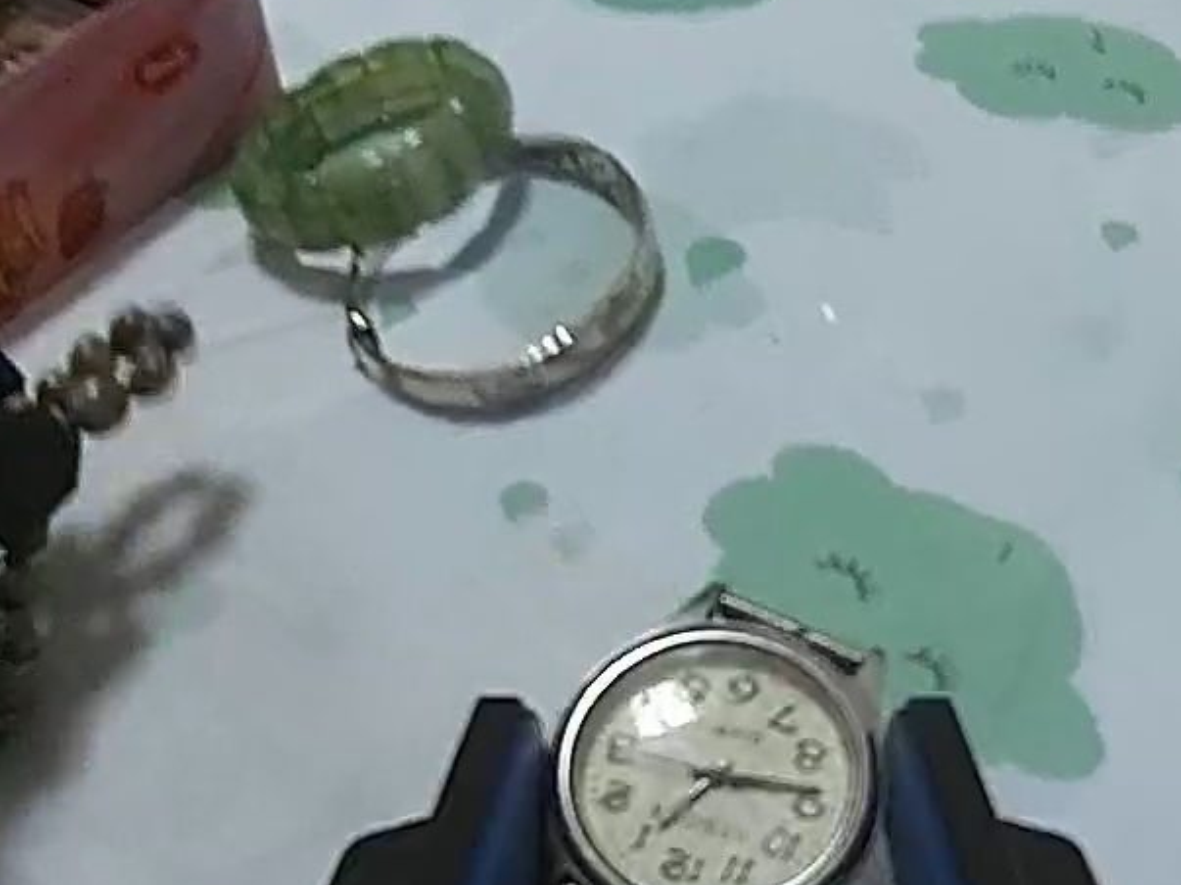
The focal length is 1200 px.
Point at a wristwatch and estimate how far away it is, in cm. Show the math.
Position in the image: (719, 750)
Endpoints: (559, 739), (855, 870)
Size in pixels = sqrt((855 - 559)^2 + (870 - 739)^2) = 324 px
Actual size ≈ 3.3 cm
Depth = focal length * actual size / size in pixels = 1200 * 3.3 / 324 = 12.2 cm
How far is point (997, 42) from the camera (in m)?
0.262
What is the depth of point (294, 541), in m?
0.180
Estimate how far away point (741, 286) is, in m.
0.213
